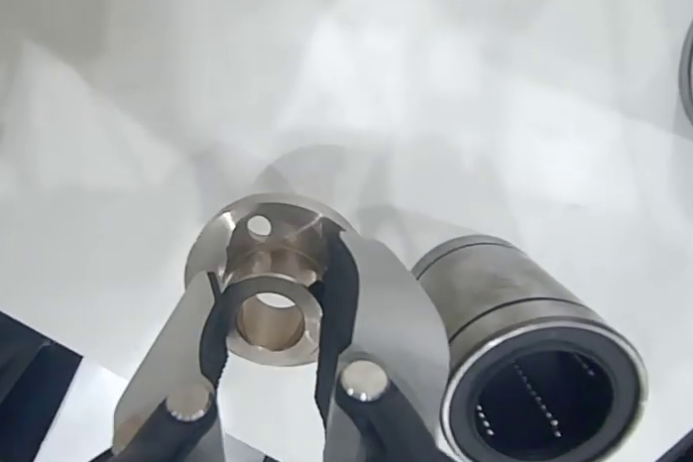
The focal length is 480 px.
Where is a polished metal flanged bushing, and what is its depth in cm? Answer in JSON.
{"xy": [267, 244], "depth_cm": 12.6}
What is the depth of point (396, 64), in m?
0.16
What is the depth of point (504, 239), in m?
0.17
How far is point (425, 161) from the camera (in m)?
0.17
